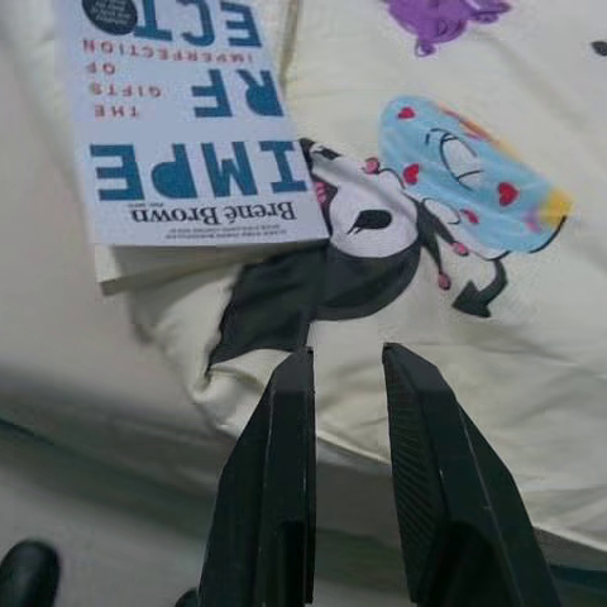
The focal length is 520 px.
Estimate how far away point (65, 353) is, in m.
0.342
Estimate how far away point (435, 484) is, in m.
0.073
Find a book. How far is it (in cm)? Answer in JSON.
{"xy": [194, 180], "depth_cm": 30.8}
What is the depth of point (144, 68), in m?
0.326
